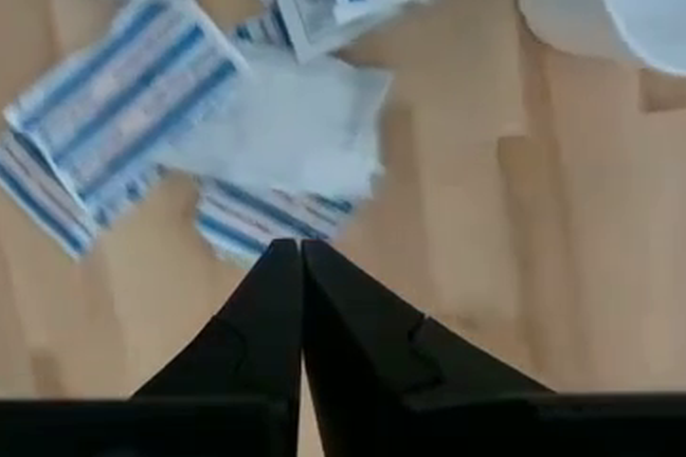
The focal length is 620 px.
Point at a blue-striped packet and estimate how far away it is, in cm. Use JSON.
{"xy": [260, 217], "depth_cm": 25.0}
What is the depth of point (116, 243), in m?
0.259
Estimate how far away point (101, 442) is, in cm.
3.4
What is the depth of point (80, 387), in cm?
27.0
